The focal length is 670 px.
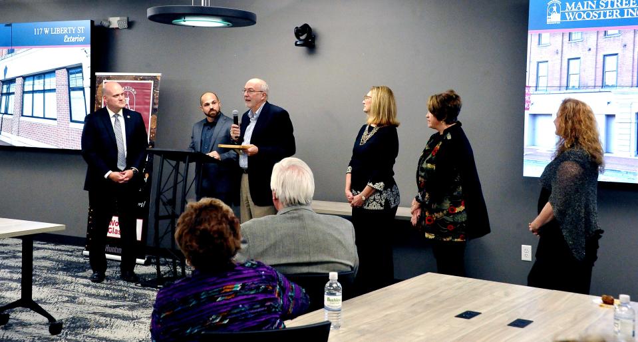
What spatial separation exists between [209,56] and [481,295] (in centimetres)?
480

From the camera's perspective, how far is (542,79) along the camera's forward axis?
496 centimetres

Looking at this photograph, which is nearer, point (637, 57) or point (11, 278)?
point (637, 57)

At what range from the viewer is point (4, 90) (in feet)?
25.6

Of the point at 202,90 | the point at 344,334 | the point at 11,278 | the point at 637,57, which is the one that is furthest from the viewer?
the point at 202,90

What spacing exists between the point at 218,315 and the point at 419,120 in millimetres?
4168

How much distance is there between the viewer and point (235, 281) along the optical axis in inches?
71.9

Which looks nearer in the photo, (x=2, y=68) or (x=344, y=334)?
(x=344, y=334)

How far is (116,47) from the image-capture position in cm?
735

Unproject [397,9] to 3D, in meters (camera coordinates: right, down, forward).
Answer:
(0.68, -1.40, 5.77)

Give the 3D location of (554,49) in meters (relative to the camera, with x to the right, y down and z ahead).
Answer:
(1.73, -0.89, 4.90)

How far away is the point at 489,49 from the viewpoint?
17.6ft

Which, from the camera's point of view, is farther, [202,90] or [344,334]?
[202,90]

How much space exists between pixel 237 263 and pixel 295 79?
4567 millimetres

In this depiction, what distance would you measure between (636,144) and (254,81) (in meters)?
2.94

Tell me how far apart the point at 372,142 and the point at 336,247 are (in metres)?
2.27

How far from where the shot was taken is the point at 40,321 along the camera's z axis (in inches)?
178

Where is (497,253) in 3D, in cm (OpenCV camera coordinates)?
(145, 67, 541)

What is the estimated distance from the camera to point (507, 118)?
529 centimetres

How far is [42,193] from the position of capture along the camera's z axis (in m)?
7.86

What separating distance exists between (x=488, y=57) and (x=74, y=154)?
4767 millimetres

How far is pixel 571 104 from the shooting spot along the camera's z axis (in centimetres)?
348

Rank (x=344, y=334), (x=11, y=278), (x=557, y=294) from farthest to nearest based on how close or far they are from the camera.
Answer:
(x=11, y=278), (x=557, y=294), (x=344, y=334)
